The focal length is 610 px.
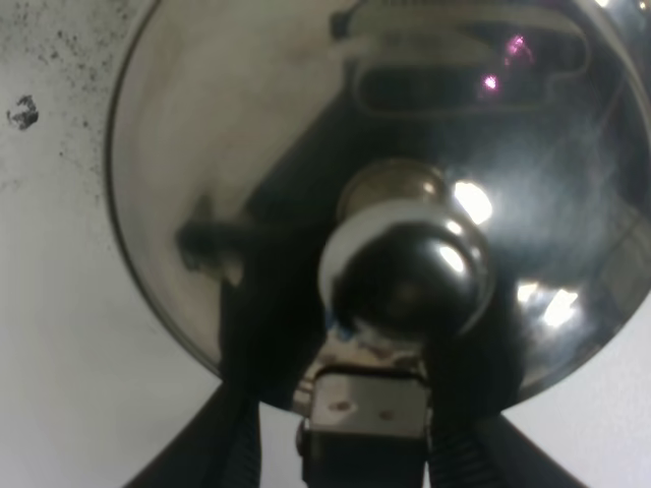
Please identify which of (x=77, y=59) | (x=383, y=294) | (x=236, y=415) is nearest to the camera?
(x=383, y=294)

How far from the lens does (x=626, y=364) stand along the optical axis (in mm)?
167

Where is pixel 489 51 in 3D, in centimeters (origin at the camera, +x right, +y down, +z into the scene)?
(2.0, -2.4, 7.8)

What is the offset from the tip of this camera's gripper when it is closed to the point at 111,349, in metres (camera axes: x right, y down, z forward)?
(-0.064, -0.001, 0.048)

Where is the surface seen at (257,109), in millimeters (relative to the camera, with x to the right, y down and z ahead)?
(-10, -18, 84)

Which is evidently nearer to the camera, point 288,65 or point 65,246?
point 288,65

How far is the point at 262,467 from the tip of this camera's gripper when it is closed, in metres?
0.072

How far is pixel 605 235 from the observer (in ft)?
0.277

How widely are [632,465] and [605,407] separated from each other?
0.068 ft

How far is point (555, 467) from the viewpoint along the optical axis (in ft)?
0.289

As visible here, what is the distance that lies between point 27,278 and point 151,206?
0.309 feet

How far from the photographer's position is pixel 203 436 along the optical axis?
9.4 centimetres

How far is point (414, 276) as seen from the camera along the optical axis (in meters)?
0.067

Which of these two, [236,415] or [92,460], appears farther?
[92,460]

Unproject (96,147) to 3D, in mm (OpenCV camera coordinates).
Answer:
(-58, -24, 153)

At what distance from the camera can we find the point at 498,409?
0.092m

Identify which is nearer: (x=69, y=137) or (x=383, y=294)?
(x=383, y=294)

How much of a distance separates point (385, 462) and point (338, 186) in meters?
0.041

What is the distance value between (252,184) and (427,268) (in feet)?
0.098

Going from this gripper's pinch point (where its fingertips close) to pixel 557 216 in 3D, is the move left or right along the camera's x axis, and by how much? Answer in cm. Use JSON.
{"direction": "right", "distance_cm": 2.7}

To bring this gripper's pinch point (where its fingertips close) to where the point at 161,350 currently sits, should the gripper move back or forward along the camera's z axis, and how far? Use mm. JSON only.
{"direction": "forward", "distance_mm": 48}

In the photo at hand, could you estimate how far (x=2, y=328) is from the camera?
6.69 inches

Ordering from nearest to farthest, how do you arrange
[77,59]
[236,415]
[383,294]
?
[383,294], [236,415], [77,59]

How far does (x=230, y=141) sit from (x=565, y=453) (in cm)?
14.2

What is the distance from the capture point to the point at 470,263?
0.223 ft

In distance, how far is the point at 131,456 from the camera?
18.3cm
